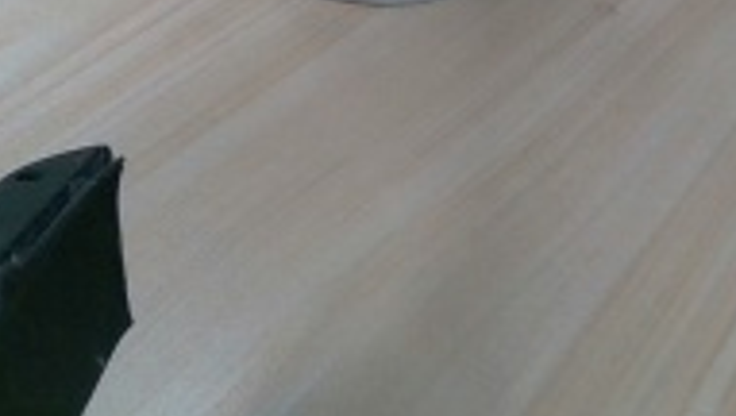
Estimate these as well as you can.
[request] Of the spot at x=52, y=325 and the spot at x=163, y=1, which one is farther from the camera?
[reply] The spot at x=163, y=1
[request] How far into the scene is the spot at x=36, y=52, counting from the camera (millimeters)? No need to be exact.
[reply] 178 millimetres
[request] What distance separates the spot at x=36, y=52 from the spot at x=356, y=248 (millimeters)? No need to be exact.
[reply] 83 millimetres
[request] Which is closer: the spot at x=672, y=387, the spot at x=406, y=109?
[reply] The spot at x=672, y=387
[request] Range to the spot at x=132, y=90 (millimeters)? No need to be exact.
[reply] 176 millimetres
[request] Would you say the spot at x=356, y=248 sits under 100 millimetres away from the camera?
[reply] No
